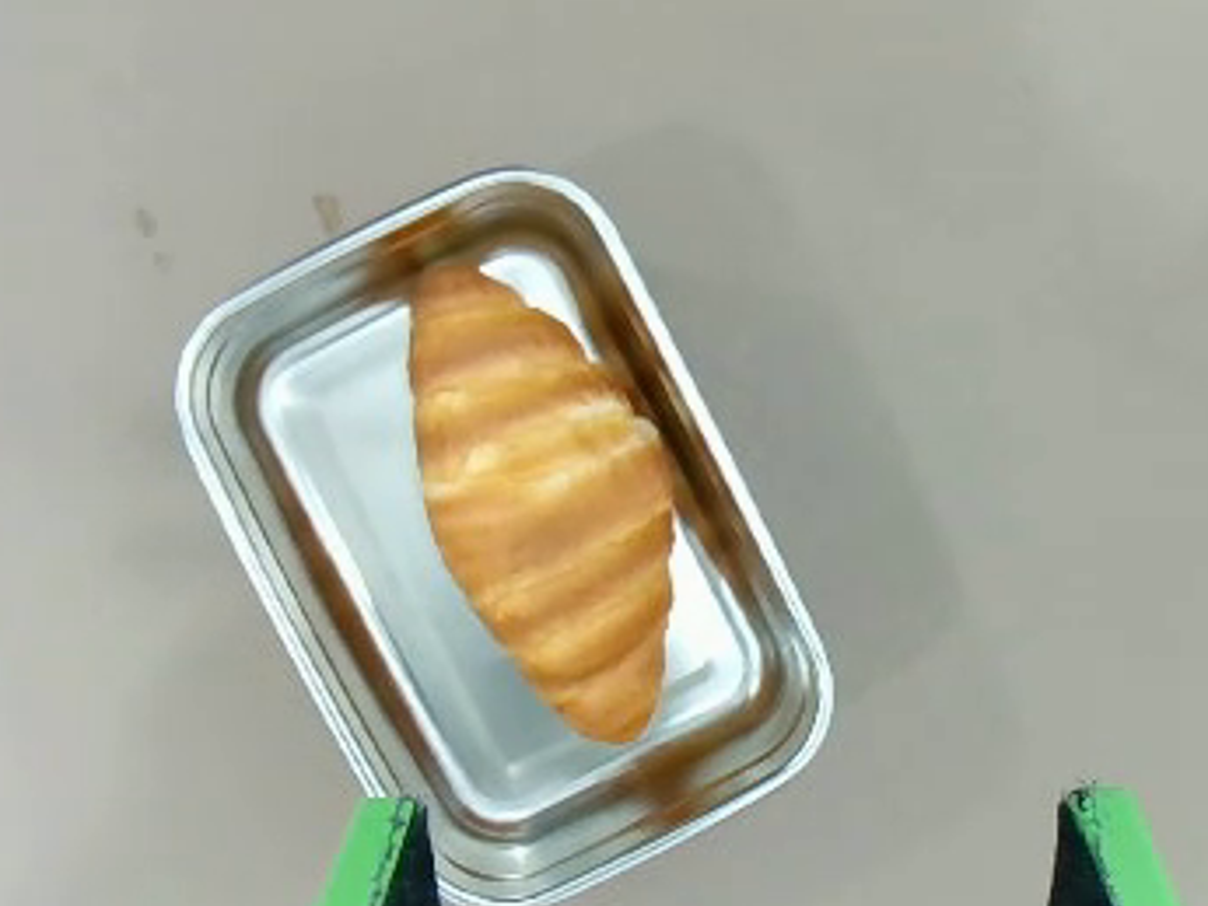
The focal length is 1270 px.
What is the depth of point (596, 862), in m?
0.360
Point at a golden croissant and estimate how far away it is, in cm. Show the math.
Pixel: (544, 498)
Opposite edges: (532, 305), (569, 727)
Size in pixels = sqrt((569 - 532)^2 + (727 - 305)^2) = 424 px
Actual size: about 12.1 cm
Distance = focal length * actual size / size in pixels = 1270 * 12.1 / 424 = 36.2 cm
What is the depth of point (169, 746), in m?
0.369
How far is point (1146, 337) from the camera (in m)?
0.405
